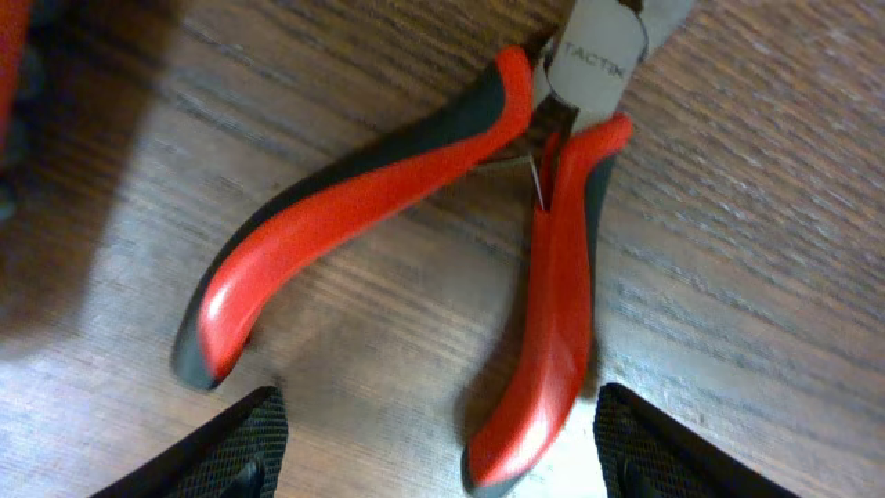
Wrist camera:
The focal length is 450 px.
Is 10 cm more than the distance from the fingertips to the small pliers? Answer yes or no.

Yes

